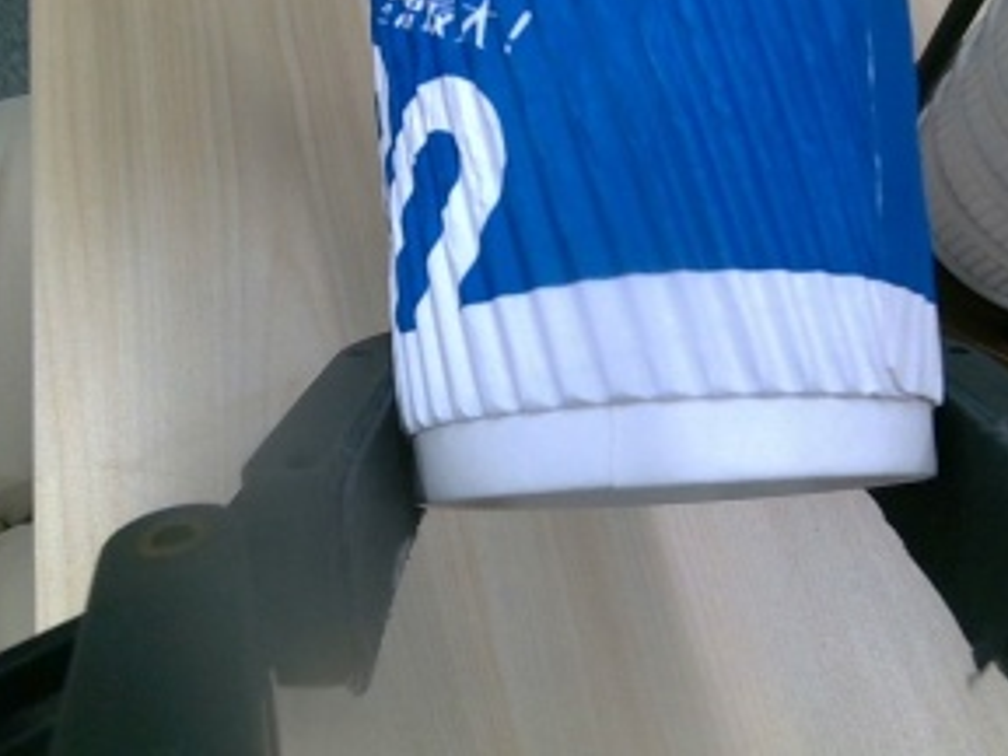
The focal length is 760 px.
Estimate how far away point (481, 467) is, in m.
0.067
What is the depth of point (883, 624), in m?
0.176
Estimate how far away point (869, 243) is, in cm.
6.8
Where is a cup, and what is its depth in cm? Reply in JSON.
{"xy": [666, 309], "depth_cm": 6.2}
